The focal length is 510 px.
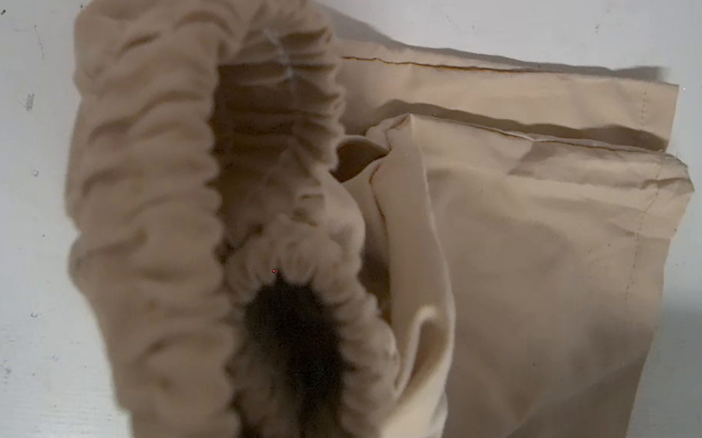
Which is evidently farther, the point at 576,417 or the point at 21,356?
the point at 576,417

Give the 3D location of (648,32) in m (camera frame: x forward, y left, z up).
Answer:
(0.383, -0.206, 0.126)

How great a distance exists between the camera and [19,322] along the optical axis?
0.284 metres

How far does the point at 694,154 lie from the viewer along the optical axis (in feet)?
1.353

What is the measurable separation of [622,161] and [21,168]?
386 mm

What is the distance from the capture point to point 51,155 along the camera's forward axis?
27.3cm

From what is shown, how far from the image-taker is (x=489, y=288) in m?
0.374

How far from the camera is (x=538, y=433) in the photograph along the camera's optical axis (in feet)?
1.326

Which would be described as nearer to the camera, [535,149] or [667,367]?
[535,149]

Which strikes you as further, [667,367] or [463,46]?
[667,367]

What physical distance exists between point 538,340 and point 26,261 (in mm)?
337

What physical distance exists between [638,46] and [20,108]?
0.408 metres

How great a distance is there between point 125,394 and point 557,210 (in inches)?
13.95

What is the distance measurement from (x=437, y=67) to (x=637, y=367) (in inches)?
10.06

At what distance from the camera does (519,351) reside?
38.8 centimetres

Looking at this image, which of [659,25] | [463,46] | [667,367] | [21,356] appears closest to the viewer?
[21,356]

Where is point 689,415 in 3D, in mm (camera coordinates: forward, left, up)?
(449, -248, -133)

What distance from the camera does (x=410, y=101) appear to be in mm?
330

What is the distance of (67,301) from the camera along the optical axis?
11.43 inches

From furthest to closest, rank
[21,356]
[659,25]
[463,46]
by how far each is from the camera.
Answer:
[659,25]
[463,46]
[21,356]

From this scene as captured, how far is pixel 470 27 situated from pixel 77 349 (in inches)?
12.16

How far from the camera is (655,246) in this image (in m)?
0.407

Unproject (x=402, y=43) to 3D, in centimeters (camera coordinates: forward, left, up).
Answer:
(32.8, -3.1, 10.6)
